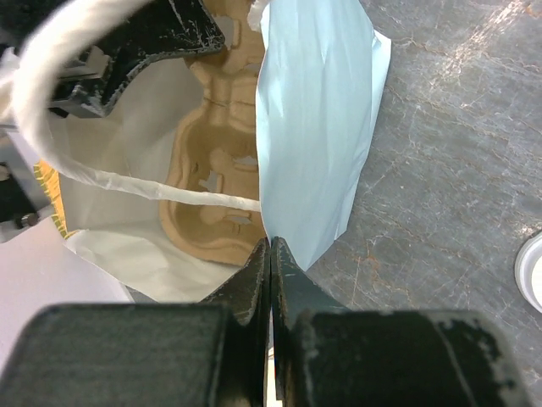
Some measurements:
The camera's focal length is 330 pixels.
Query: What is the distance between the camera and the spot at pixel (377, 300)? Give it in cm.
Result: ~38.1 cm
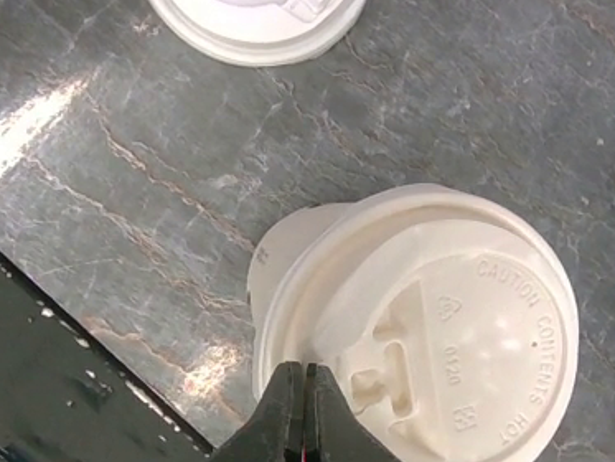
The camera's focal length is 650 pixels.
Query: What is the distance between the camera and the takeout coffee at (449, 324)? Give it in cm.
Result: ~15.9 cm
